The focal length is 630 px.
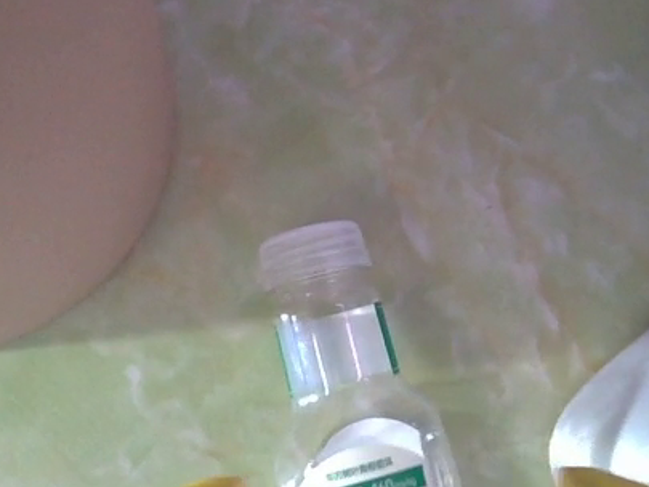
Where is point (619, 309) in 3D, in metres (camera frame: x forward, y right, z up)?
(0.277, 0.137, -0.031)

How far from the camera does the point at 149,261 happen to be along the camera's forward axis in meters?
0.261

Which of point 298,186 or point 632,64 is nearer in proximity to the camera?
point 298,186

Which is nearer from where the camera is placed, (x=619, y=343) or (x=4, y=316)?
(x=4, y=316)

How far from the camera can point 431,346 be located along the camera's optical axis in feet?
0.878

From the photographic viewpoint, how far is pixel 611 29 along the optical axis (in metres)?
0.290

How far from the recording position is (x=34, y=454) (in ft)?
0.819

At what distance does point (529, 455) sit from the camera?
266 mm

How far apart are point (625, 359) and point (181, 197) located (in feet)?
0.664

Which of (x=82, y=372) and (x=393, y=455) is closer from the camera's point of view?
(x=393, y=455)

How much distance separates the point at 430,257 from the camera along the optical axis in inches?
10.68

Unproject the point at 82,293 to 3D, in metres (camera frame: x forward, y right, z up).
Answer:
(0.248, -0.092, -0.019)

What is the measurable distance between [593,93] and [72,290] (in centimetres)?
24.1

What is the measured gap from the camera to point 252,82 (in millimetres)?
272

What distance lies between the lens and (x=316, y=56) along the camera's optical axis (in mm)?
275

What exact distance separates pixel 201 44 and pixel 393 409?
17.0 cm

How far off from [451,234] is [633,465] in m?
0.118
